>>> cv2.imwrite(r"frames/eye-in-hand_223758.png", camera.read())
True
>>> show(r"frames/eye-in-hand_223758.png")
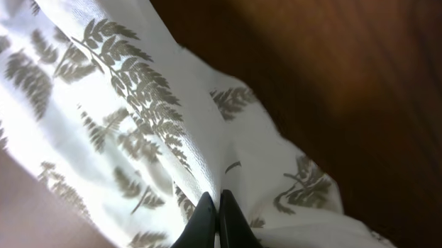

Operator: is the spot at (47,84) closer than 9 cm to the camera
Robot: no
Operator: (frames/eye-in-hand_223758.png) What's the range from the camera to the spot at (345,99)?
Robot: 18.1 cm
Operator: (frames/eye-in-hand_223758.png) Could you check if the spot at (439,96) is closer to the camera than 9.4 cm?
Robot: no
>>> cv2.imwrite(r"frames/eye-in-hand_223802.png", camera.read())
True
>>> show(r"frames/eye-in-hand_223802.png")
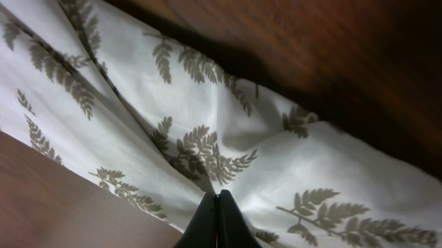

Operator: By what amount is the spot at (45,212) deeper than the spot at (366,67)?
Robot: 12.4 cm
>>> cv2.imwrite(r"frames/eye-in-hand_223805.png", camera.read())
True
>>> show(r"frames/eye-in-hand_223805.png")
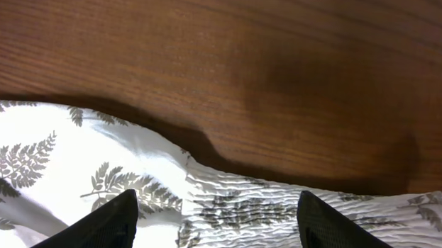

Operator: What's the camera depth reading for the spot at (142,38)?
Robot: 21.5 cm
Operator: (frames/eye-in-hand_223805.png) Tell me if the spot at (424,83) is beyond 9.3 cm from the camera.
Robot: yes
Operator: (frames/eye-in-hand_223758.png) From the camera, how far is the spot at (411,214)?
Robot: 19.4 cm
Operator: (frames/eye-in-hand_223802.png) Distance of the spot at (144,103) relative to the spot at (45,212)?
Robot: 21.7 cm
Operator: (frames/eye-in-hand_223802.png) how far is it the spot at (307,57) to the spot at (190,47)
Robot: 6.9 cm
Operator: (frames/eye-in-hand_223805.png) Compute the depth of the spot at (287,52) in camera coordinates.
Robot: 21.1 cm
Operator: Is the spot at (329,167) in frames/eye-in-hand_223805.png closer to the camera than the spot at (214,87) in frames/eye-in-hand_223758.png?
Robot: no
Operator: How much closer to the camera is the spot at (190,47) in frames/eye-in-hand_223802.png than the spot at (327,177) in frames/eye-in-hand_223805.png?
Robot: 7.3 cm
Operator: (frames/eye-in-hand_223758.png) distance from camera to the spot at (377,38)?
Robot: 17.0 cm
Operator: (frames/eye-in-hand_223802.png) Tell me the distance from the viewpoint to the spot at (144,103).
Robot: 14.7 cm
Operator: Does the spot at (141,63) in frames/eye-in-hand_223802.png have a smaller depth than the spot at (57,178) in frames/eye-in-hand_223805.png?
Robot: yes
